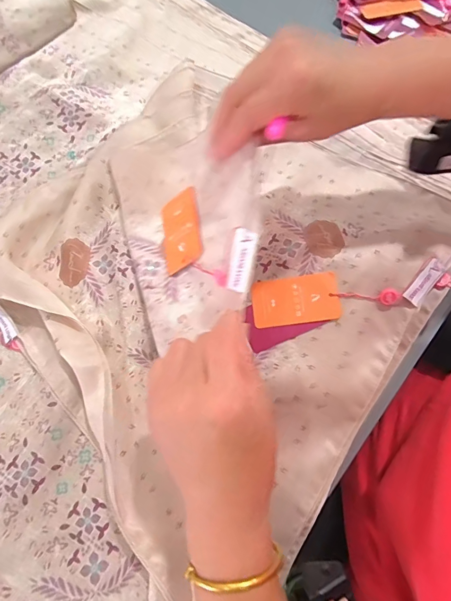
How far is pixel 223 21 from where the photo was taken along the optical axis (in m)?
0.508

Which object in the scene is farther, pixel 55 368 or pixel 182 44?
pixel 182 44

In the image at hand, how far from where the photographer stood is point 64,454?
34.4 cm

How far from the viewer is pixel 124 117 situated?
44.0 centimetres

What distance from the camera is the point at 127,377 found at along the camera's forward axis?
0.355 metres

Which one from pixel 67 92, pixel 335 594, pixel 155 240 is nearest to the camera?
pixel 335 594

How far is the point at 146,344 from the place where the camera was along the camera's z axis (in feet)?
1.186

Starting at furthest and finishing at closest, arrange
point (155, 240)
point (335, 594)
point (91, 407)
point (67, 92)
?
point (67, 92)
point (155, 240)
point (91, 407)
point (335, 594)

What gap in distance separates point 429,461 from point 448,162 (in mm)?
244

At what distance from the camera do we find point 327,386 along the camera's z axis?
0.335m

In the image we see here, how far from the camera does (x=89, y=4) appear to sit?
492mm

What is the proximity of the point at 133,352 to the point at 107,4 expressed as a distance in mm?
462

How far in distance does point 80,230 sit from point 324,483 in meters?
0.340

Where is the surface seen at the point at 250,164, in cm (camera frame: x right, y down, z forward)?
(1.9, -10.3, 28.3)

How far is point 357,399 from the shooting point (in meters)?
0.333

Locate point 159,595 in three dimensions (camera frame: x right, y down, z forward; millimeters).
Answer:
(-52, 230, 293)

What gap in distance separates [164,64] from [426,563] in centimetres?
54.2

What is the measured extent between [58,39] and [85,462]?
503mm

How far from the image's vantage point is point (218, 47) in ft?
1.608

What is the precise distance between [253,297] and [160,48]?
35.1cm

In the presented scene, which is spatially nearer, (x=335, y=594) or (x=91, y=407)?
(x=335, y=594)

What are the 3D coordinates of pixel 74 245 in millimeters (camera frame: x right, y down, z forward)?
(-156, -57, 390)

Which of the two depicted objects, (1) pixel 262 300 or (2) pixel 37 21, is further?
(2) pixel 37 21
